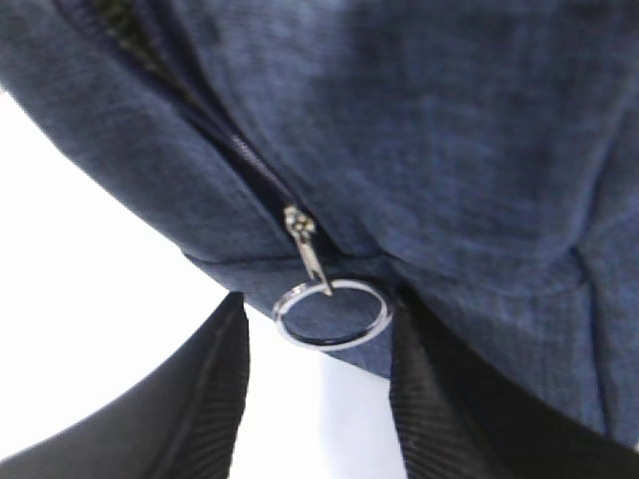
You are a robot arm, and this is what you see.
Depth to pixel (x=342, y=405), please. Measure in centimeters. 18.9
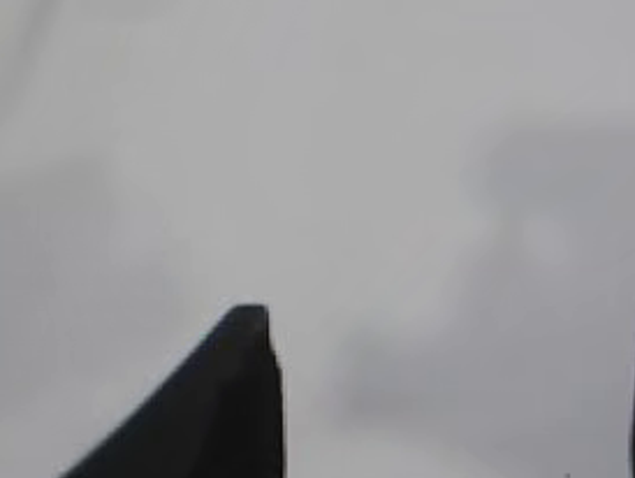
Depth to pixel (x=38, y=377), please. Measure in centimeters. 39.1
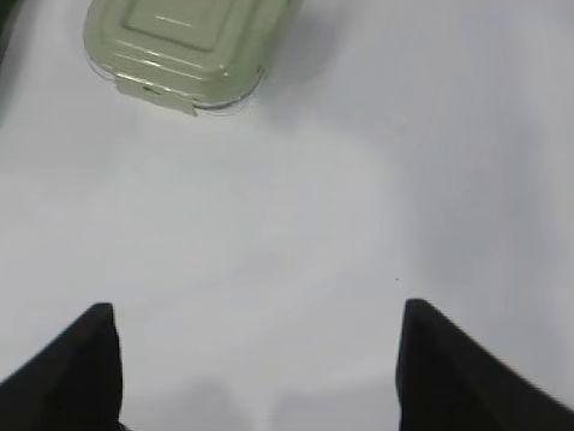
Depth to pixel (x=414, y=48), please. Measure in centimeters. 36.9
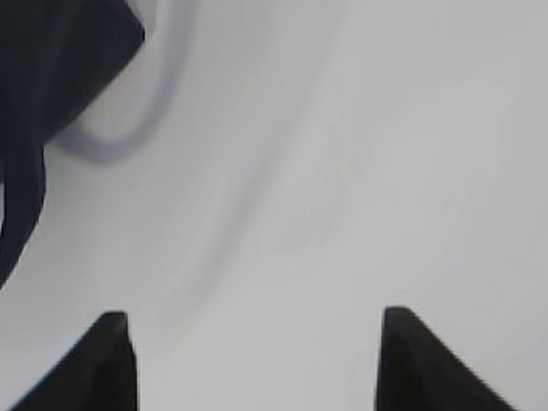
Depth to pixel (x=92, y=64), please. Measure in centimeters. 41.1
